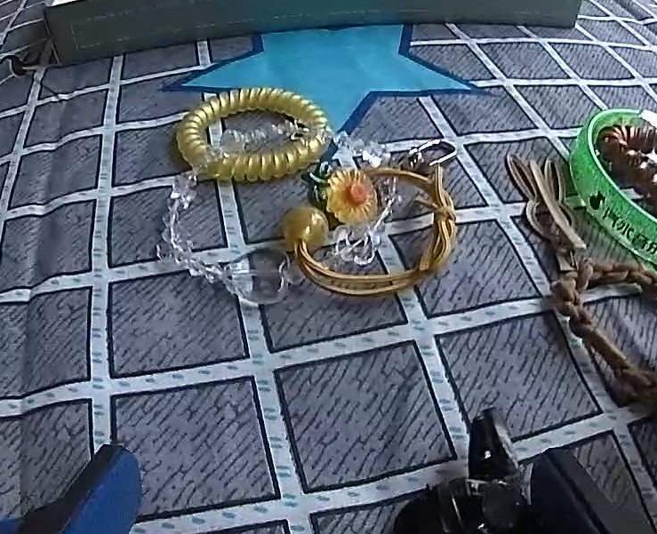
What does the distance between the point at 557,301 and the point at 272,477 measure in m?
0.09

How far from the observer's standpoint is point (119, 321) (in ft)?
0.48

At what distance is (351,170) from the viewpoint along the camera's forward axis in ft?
0.57

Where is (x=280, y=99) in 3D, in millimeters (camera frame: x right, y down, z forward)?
(-19, -65, 207)

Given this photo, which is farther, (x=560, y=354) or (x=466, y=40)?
(x=466, y=40)

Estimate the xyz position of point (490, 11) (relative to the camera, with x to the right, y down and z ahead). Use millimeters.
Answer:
(87, -140, 267)

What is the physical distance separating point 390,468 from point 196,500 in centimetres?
4.6

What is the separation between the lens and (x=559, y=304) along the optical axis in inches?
5.79

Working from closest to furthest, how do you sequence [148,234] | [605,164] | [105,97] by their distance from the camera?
[148,234]
[605,164]
[105,97]

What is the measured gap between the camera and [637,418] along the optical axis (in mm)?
128

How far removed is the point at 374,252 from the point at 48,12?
201 millimetres

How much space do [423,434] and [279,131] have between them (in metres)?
0.13

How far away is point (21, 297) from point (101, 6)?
15.4cm

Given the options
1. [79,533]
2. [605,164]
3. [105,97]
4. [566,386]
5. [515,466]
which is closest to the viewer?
[79,533]

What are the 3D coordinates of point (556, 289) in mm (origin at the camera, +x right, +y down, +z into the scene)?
(66, 6, 149)

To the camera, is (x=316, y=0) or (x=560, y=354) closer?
(x=560, y=354)

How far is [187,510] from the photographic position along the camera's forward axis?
0.372ft

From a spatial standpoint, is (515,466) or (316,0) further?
(316,0)

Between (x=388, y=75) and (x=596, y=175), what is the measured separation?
10.4 cm

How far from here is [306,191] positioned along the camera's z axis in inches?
7.17

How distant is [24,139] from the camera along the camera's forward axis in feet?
0.68

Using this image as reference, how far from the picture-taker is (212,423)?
12.8 cm

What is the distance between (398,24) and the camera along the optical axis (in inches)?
10.57
